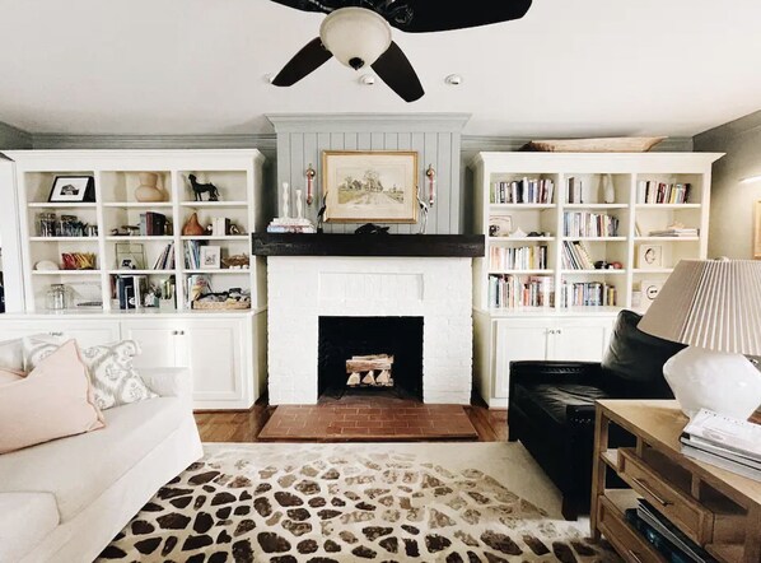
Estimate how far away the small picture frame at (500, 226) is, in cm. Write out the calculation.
Endpoints: (488, 225), (512, 226)
Real size ≈ 22.6 cm
Size in the image = √((512 − 488)² + (226 − 225)²) = 24 px
Focal length ≈ 390 px
Distance = focal length × real size / size in the image = 390 × 22.6 / 24 = 367.2 cm
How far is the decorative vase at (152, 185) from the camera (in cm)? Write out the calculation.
Endpoints: (134, 194), (166, 194)
Real size ≈ 27.8 cm
Size in the image = 166 − 134 = 32 px
Distance = focal length × real size / size in the image = 390 × 27.8 / 32 = 338.8 cm
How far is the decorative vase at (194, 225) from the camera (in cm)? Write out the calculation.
Endpoints: (194, 212), (194, 236)
Real size ≈ 21.2 cm
Size in the image = 236 − 212 = 24 px
Distance = focal length × real size / size in the image = 390 × 21.2 / 24 = 344.5 cm
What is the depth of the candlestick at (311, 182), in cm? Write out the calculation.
Endpoints: (310, 163), (310, 205)
Real size ≈ 34.5 cm
Size in the image = 205 − 163 = 42 px
Distance = focal length × real size / size in the image = 390 × 34.5 / 42 = 320.4 cm
